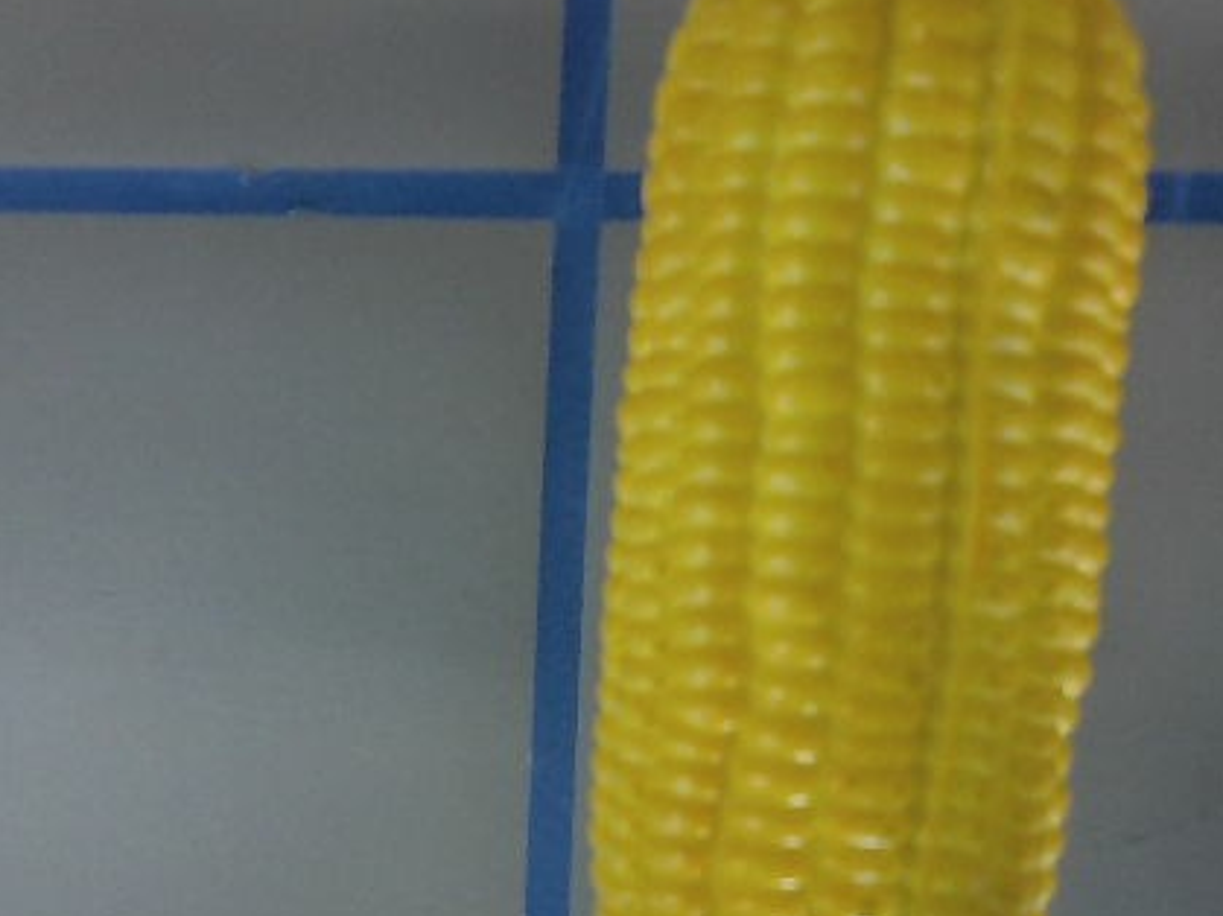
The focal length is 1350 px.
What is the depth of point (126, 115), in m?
0.283
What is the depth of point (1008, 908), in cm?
13.4
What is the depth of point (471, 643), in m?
0.277
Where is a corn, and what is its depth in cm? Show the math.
Location: (894, 182)
Opposite edges: (609, 561), (1096, 616)
Size in pixels = √((1096 - 609)² + (616 - 561)²) = 490 px
True size ≈ 5.0 cm
Distance from the camera = focal length · true size / size in pixels = 1350 · 5.0 / 490 = 13.8 cm
